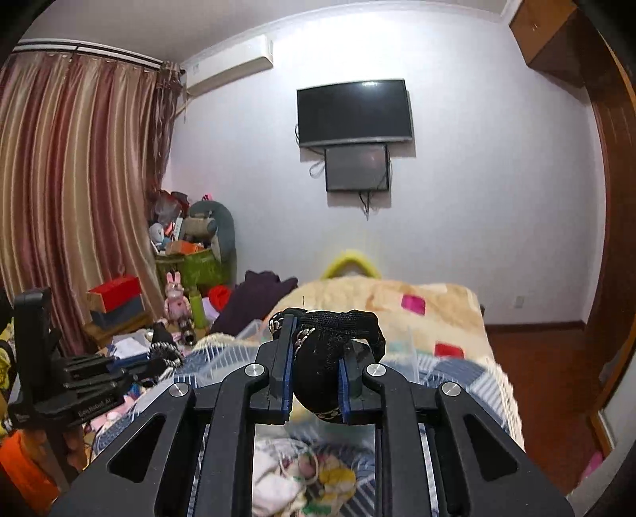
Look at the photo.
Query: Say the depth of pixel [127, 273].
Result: about 5 feet
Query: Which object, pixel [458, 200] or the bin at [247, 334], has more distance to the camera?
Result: pixel [458, 200]
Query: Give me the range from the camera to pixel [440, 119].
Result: about 4 feet
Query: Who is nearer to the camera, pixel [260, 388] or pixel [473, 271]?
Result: pixel [260, 388]
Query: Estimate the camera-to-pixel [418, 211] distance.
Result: about 5 feet
